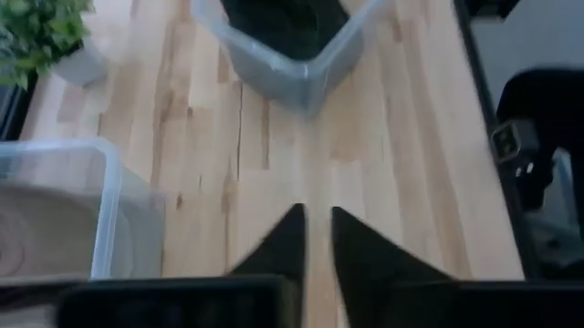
<question>Can you tell how far the surface at (x=126, y=78) is from the camera?</question>
<answer>about 0.497 m</answer>
<question>how much further is the surface at (x=139, y=67) than the surface at (x=337, y=199) from the cam</question>
<answer>about 0.094 m</answer>
<question>I'm wondering how far the surface at (x=483, y=114) is from the surface at (x=337, y=199).</question>
<answer>about 0.257 m</answer>
<question>depth from camera for the surface at (x=410, y=198)</question>
<answer>about 0.404 m</answer>
<question>Which is farther away in this picture, the surface at (x=483, y=114) or the surface at (x=86, y=155)?</question>
<answer>the surface at (x=483, y=114)</answer>
